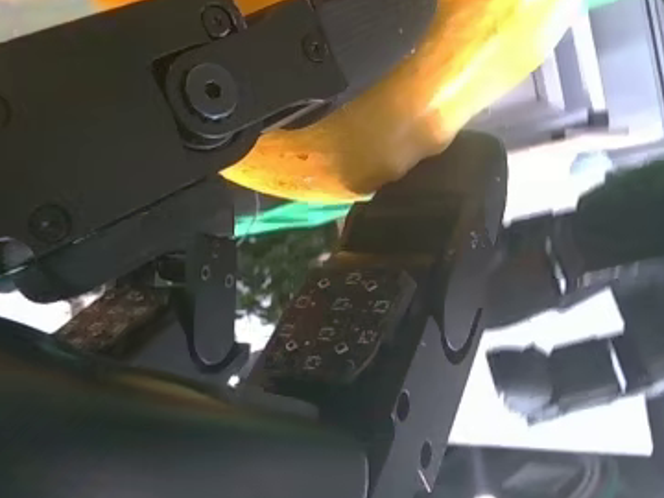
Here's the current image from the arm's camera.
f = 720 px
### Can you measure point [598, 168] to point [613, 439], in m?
Best guess: 0.923 m.

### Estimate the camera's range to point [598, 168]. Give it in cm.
224.3 cm.

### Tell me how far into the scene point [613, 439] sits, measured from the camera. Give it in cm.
It's 239.3 cm away.

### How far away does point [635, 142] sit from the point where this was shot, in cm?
213.5 cm from the camera.

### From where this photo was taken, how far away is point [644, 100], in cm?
I'd say 216.1 cm.

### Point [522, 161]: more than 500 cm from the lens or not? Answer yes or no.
no

